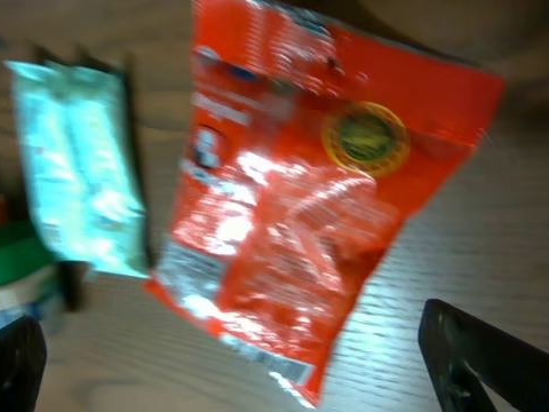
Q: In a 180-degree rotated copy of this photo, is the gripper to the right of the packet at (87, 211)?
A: No.
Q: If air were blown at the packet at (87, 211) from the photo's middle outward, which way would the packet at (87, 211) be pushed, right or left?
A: Left.
